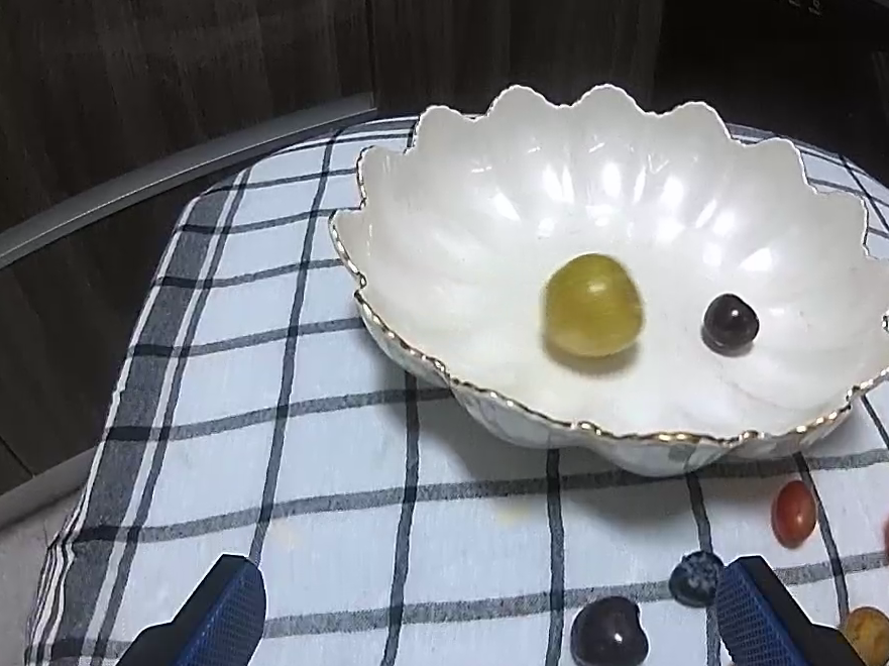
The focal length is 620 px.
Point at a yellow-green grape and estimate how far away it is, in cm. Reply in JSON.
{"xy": [589, 302], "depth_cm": 25.9}
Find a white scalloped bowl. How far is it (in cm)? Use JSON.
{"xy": [455, 242], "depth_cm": 34.2}
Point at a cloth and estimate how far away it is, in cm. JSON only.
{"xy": [427, 556], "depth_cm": 23.5}
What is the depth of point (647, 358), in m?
0.299
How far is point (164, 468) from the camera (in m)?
0.254
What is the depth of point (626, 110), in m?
0.369
